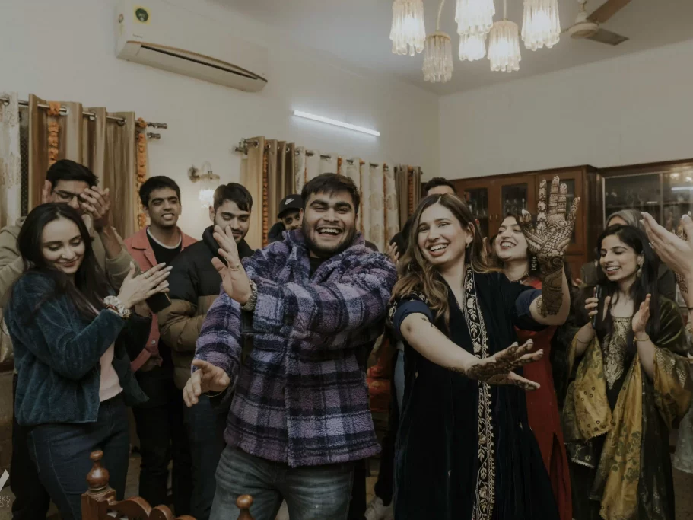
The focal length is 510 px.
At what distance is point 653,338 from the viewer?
78.7 inches

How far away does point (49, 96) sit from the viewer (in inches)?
117

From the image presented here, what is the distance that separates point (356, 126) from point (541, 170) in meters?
1.82

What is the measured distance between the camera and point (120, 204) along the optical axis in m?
3.14

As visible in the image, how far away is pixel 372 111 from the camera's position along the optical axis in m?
5.11

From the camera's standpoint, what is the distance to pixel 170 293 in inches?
79.1

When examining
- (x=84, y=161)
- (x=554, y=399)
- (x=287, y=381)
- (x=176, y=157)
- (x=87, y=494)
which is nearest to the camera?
(x=87, y=494)

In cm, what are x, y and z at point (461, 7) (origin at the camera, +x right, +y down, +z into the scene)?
(46, -100, 204)

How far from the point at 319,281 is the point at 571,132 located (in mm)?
4552

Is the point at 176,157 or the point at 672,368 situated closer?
the point at 672,368

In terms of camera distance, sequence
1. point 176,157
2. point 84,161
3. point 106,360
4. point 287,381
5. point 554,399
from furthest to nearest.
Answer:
1. point 176,157
2. point 84,161
3. point 554,399
4. point 106,360
5. point 287,381

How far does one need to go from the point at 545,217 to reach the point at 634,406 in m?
1.05

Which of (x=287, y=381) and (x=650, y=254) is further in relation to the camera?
(x=650, y=254)

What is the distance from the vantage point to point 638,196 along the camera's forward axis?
4.62 m

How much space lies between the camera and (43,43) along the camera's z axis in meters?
2.93

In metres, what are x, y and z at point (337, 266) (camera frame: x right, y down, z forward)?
(-0.02, 0.02, 1.35)

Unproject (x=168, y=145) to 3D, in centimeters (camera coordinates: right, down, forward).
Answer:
(-123, -79, 352)

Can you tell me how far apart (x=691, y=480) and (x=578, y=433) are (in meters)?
1.59

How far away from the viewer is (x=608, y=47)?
454 centimetres

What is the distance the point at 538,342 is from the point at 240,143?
2865 mm

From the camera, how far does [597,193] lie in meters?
4.78

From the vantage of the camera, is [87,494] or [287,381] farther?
[287,381]

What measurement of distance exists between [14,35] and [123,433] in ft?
8.00
